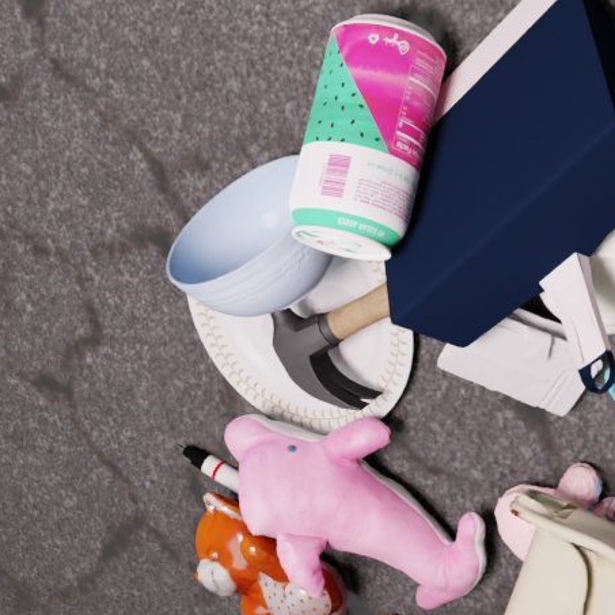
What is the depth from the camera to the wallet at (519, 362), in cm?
97.1
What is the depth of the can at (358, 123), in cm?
91.1
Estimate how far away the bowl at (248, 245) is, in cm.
99.9
